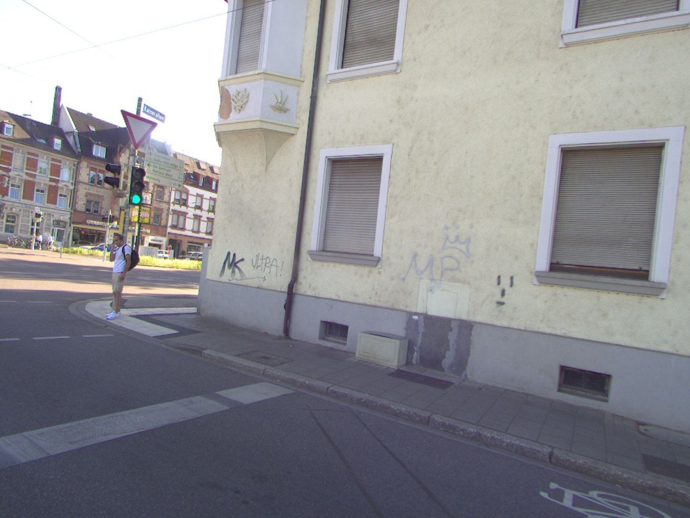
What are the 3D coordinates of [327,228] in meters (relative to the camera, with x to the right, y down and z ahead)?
(-0.34, -0.56, 8.25)

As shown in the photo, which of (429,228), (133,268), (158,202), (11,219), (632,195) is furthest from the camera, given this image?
(158,202)

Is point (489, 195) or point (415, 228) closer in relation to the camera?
point (489, 195)

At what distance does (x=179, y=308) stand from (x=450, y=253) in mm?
7224

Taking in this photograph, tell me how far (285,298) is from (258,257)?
1131mm

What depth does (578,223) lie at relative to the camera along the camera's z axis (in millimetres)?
6081

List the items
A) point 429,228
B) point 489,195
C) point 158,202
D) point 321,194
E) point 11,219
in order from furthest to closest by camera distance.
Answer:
point 158,202
point 11,219
point 321,194
point 429,228
point 489,195

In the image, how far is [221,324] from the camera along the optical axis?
906 cm

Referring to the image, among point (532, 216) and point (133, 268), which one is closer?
point (532, 216)

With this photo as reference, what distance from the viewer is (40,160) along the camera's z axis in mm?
50442

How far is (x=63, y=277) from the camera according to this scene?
629 inches

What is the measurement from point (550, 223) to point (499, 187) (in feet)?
2.97

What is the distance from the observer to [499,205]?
256 inches

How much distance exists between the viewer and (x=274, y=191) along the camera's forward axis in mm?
8807

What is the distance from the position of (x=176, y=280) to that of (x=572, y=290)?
20080 millimetres

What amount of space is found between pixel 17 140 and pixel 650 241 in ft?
198

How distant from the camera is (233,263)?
9.23 m

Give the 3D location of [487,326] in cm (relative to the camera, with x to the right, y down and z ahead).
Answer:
(215, 99, 640)

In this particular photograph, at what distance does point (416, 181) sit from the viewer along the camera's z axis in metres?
7.18

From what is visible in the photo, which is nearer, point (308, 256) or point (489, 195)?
point (489, 195)

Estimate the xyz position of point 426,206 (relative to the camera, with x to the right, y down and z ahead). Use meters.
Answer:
(1.35, -0.84, 7.09)

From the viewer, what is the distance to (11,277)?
45.1 ft

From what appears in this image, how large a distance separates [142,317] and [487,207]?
7287 mm
